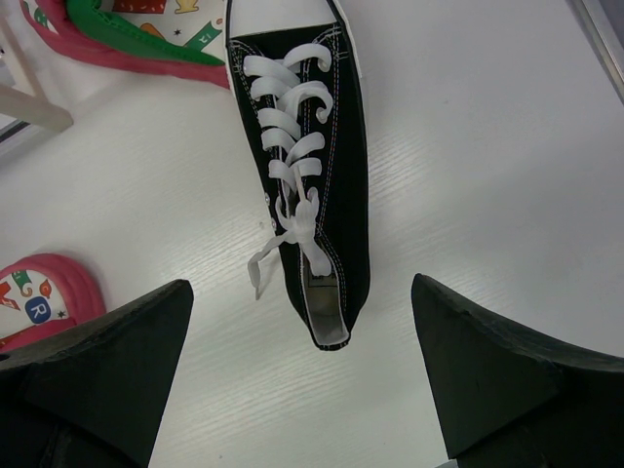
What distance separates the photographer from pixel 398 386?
0.31 meters

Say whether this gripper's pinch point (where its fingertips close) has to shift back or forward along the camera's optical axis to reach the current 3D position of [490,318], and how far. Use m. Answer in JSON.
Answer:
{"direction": "back", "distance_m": 0.051}

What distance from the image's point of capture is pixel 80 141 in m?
0.34

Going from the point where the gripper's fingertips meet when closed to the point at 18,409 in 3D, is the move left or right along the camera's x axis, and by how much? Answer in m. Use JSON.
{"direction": "left", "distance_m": 0.043}

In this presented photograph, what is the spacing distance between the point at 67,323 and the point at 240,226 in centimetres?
15.4

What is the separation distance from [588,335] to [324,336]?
21.1 cm

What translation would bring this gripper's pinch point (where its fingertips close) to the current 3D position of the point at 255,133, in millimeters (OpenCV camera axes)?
(-31, -84, 91)

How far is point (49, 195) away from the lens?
0.34 m

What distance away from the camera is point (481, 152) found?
29.9cm

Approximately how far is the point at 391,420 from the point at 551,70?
0.30 meters

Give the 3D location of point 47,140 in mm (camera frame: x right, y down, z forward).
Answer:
(-239, -86, 341)

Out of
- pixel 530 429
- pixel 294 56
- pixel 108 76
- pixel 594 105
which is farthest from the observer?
pixel 108 76

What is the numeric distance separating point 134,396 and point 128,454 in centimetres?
1.4

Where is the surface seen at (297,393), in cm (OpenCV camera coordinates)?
(-1.3, 13.0, 31.9)

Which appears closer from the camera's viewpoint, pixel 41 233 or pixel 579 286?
pixel 579 286

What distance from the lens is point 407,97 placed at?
1.001 ft

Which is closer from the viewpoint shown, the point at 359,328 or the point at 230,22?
the point at 230,22

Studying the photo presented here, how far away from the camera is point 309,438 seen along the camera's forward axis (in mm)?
318

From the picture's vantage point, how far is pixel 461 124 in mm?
301

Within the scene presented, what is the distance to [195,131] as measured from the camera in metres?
0.33

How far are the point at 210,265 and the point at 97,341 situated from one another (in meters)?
0.24

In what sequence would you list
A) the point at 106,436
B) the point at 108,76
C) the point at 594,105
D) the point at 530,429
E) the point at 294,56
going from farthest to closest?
the point at 108,76
the point at 594,105
the point at 294,56
the point at 106,436
the point at 530,429

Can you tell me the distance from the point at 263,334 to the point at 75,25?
264mm

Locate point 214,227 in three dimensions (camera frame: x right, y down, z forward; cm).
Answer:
(-8.3, -0.8, 32.5)

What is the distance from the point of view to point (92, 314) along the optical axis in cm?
31.9

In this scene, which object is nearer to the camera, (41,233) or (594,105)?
(594,105)

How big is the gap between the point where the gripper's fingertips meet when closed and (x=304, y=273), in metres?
0.10
